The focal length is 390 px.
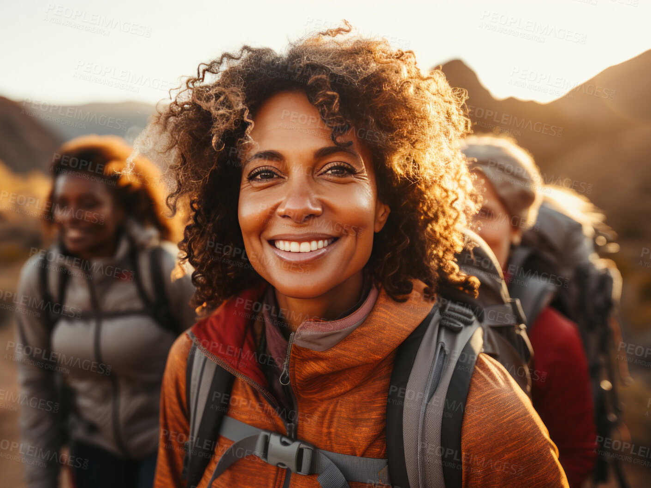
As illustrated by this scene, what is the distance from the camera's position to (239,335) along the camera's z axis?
5.08 ft

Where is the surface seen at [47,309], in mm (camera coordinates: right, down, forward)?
(-1833, 431, 2446)

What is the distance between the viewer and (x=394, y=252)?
5.21 ft

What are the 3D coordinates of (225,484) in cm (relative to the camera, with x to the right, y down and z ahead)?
(-38, 89, 143)

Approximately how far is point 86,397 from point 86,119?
3.21m

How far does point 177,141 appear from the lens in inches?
66.4

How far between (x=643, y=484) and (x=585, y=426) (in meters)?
4.18

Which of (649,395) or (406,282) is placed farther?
(649,395)

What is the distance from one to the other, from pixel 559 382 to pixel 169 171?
7.42ft

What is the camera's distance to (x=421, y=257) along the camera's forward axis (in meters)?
1.63

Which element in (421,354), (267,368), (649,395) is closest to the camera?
(421,354)

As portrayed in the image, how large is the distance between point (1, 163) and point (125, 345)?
41.6 meters

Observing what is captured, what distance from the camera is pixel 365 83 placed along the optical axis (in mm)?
1504

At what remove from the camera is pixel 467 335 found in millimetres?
1350

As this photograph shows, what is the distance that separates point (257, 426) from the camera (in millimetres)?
1462

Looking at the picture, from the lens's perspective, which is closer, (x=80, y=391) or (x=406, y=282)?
(x=406, y=282)

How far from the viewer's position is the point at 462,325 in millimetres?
1379

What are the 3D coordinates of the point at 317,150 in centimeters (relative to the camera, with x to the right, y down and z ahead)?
(-3, -33, 137)

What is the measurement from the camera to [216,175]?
168cm

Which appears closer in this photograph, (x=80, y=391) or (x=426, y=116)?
(x=426, y=116)

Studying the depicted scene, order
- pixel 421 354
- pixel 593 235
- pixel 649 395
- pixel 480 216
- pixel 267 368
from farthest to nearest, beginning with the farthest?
pixel 649 395, pixel 593 235, pixel 480 216, pixel 267 368, pixel 421 354

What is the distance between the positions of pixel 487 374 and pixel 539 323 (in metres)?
1.23

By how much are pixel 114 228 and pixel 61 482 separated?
383 cm
